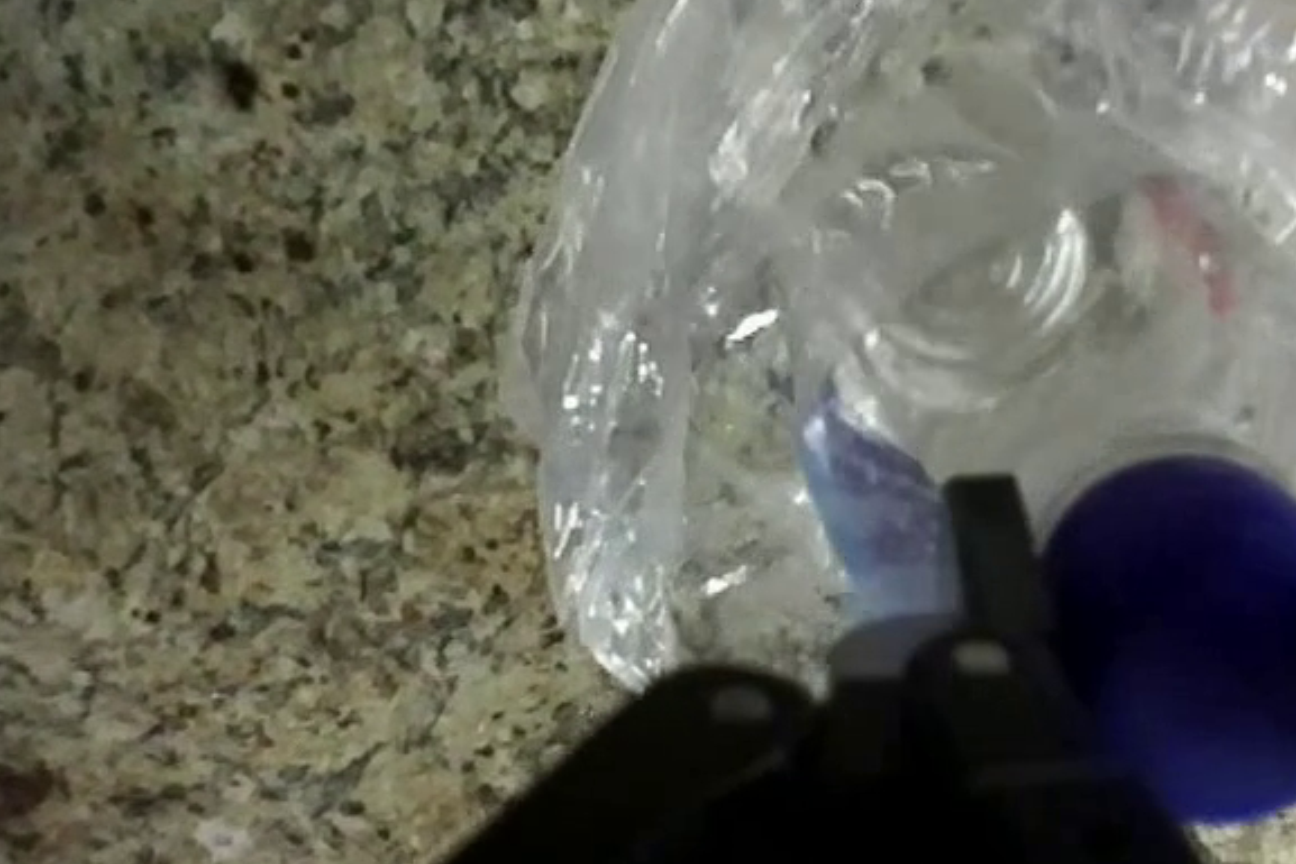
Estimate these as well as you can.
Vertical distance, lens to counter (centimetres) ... 42
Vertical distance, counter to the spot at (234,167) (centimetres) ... 0
